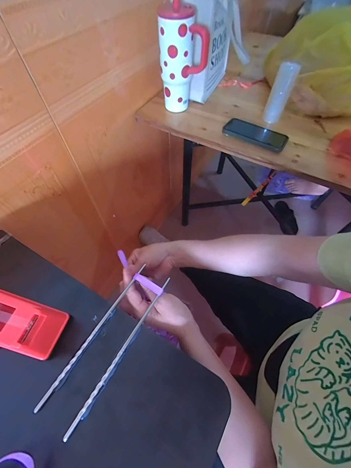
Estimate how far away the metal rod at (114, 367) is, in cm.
29.3
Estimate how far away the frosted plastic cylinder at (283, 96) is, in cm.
55.0
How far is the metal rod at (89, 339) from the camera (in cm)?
30.5
